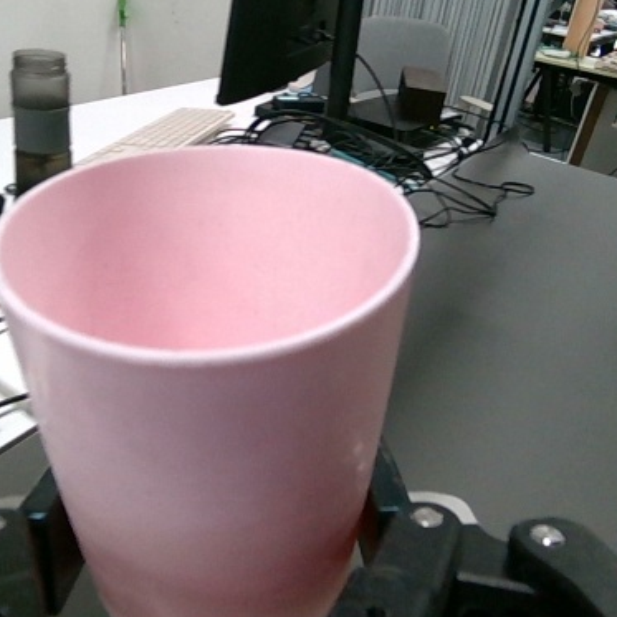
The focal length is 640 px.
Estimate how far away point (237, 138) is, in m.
1.136
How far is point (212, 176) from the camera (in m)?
0.139
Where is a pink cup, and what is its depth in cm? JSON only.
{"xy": [204, 301], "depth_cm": 15.1}
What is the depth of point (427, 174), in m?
1.115
